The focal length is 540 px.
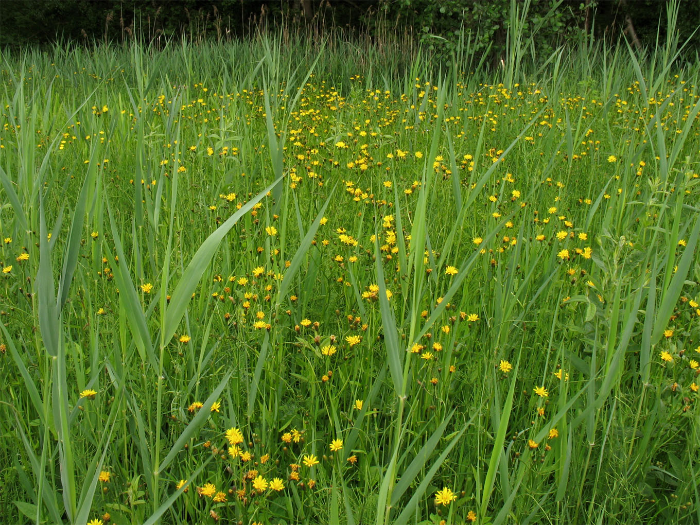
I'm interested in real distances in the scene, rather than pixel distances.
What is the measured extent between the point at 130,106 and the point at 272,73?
220 cm

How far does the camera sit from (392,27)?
29.5ft

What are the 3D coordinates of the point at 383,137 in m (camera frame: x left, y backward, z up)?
(-0.19, -3.00, 0.69)

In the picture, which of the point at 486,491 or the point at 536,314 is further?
the point at 536,314

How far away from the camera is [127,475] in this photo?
1137 millimetres

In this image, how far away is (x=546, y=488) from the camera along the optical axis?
3.99 feet

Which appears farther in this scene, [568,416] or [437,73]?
[437,73]

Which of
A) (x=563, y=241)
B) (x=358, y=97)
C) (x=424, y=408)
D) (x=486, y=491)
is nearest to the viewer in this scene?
(x=486, y=491)

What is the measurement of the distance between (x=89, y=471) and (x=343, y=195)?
5.51ft

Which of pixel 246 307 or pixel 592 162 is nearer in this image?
pixel 246 307

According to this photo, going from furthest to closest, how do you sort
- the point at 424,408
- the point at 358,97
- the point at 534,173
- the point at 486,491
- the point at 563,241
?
1. the point at 358,97
2. the point at 534,173
3. the point at 563,241
4. the point at 424,408
5. the point at 486,491

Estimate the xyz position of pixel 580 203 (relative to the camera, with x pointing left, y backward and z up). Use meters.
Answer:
(-1.10, -2.58, 0.28)

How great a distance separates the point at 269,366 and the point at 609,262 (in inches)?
34.7

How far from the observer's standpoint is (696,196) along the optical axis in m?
2.56

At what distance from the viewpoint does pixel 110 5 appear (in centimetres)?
1276

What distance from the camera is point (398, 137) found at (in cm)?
327

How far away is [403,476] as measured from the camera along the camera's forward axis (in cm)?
93

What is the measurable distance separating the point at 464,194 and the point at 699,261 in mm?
939

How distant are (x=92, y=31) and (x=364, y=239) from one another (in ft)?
43.5

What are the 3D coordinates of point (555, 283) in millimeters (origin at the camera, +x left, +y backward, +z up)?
(-655, -1723, -66)

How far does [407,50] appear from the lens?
6.91 m

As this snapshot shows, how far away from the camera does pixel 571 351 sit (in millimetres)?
1469

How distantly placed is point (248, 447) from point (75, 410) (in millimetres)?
404
